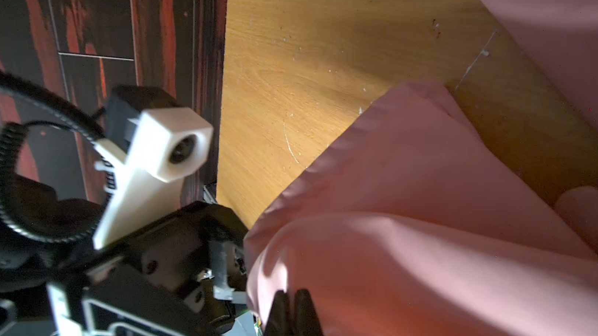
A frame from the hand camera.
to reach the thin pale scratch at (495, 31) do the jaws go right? Yes.
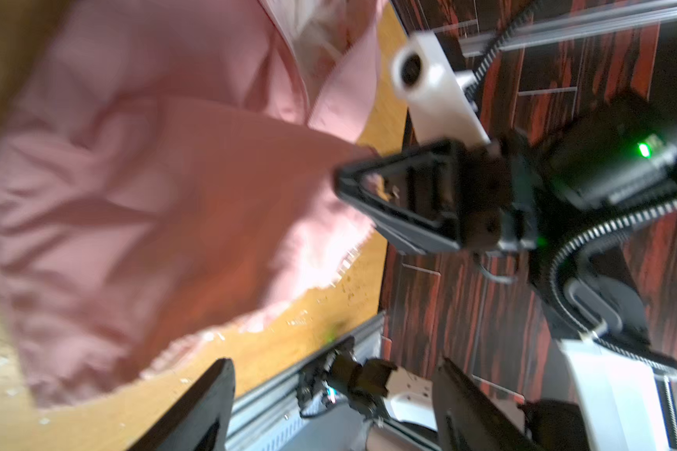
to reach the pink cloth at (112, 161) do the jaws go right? No.
